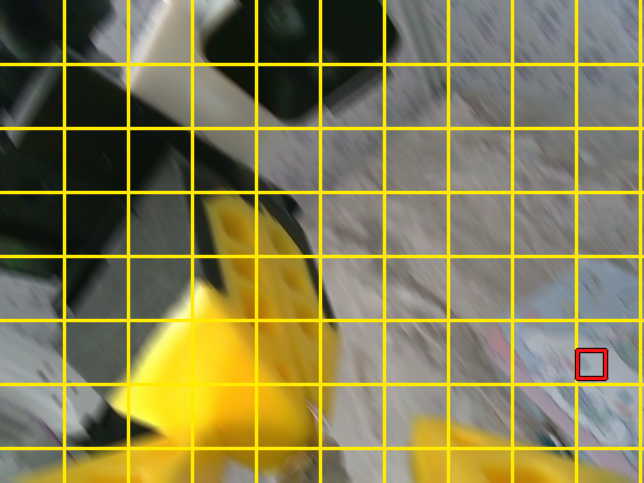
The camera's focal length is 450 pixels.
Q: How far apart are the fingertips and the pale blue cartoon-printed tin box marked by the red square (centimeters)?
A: 31.1 centimeters
